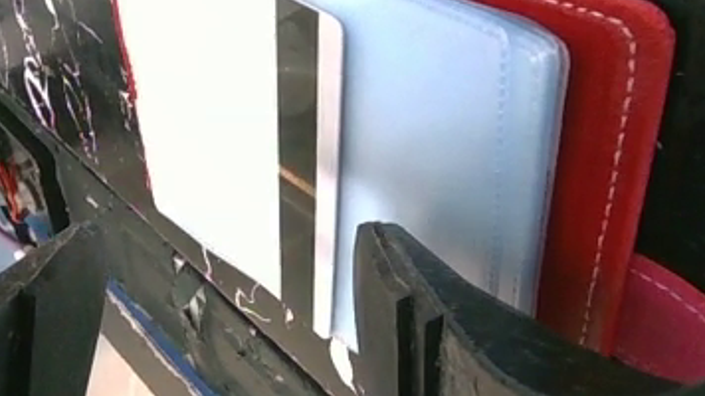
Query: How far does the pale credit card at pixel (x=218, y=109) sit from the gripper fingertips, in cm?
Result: My estimate: 4.7 cm.
